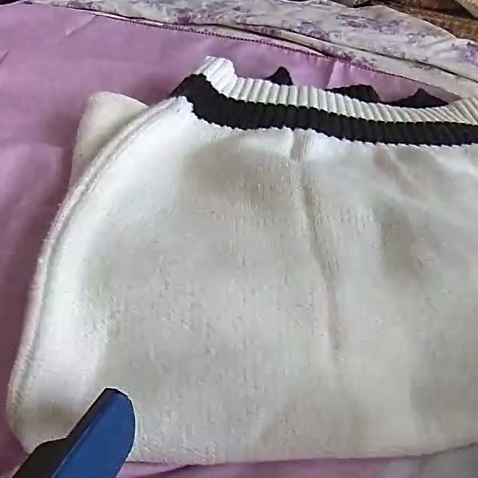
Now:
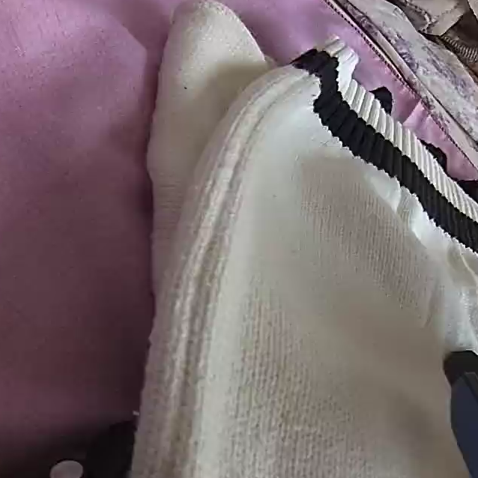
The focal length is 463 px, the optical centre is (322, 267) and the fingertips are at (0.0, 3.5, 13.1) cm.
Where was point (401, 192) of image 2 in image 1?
[295, 134]
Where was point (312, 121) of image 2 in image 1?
[195, 126]
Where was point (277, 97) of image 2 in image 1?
[136, 128]
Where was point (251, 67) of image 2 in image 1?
[130, 117]
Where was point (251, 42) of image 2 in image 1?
[132, 102]
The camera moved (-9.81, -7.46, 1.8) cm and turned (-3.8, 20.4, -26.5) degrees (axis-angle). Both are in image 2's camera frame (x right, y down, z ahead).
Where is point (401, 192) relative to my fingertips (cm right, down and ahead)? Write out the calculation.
In image 1: (295, 134)
Lens distortion: small
With the camera's turn undone = (295, 134) rotated by (3.8, -20.4, 26.5) degrees = (201, 54)
Disparity in x = 201 - 401 = -200 px
Pixels from centre = 201 - 322 = -121 px
Depth = (focal length * move right - pixels from centre * move ahead) / disparity = (463 * (-9.81) - (-121) * 1.8) / (-200) = (-4542.03 - (-217.8)) / (-200) = -4324.23 / (-200) = 21.6 cm
Right of the camera: about 3.8 cm
Down from the camera: about -3.6 cm
From the fingertips = (right, down, depth) - fingertips = (3.8, -3.6, 21.6) - (0.0, 3.5, 13.1) = (3.8, -7.1, 8.5) cm
Would closing now pinch that exact spot? no
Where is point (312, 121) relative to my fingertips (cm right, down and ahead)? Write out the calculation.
In image 1: (195, 126)
Lens distortion: noticeable, but triangulation still works here
With the camera's turn undone = (195, 126) rotated by (3.8, -20.4, 26.5) degrees = (96, -24)
Disparity in x = 96 - 312 = -216 px
Pixels from centre = 96 - 322 = -226 px
Depth = (focal length * move right - pixels from centre * move ahead) / disparity = (463 * (-9.81) - (-226) * 1.8) / (-216) = (-4542.03 - (-406.8)) / (-216) = -4135.23 / (-216) = 19.1 cm
Right of the camera: about -0.4 cm
Down from the camera: about -6.2 cm
From the fingertips = (right, down, depth) - fingertips = (-0.4, -6.2, 19.1) - (0.0, 3.5, 13.1) = (-0.4, -9.7, 6.0) cm
Would closing now pinch that exact spot? no
